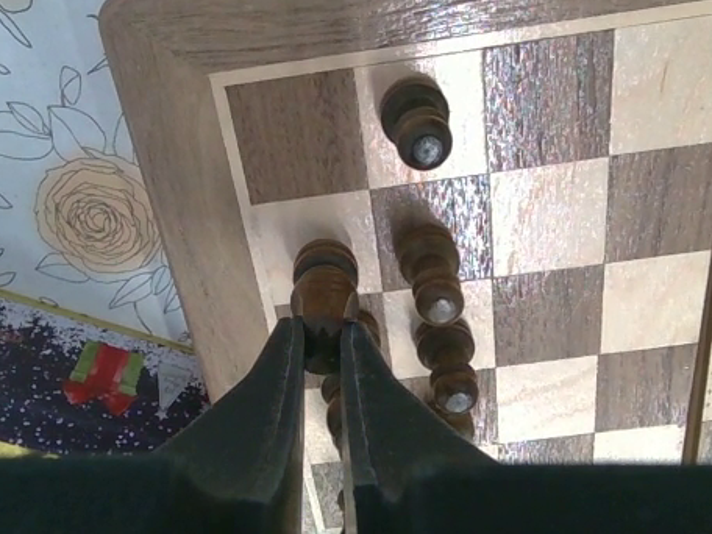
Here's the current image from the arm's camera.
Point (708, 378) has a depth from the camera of 201 millimetres.
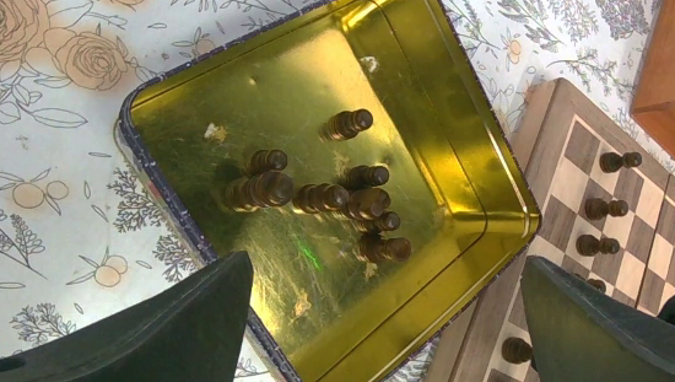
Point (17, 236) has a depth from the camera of 240 millimetres.
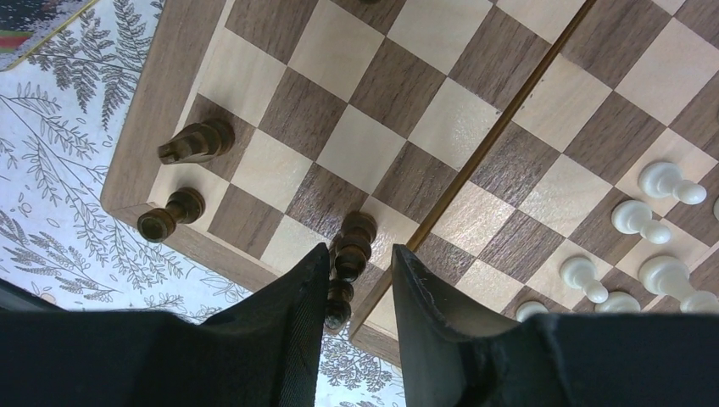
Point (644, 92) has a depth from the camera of 148 millimetres.
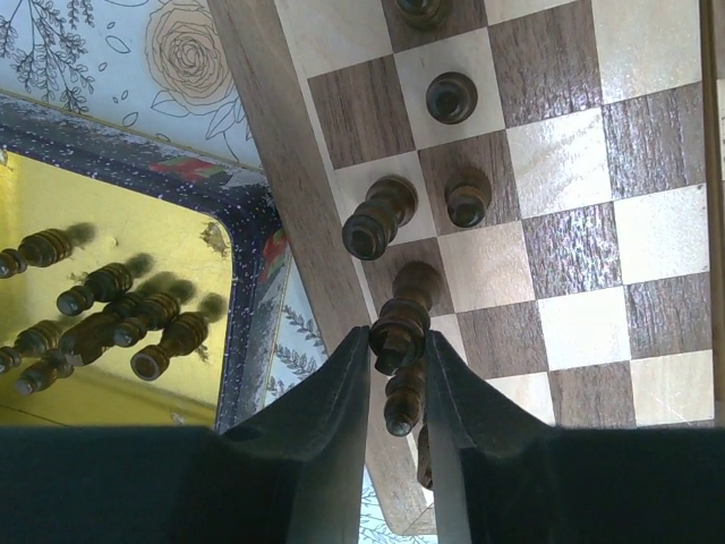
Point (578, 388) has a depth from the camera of 179 millimetres.
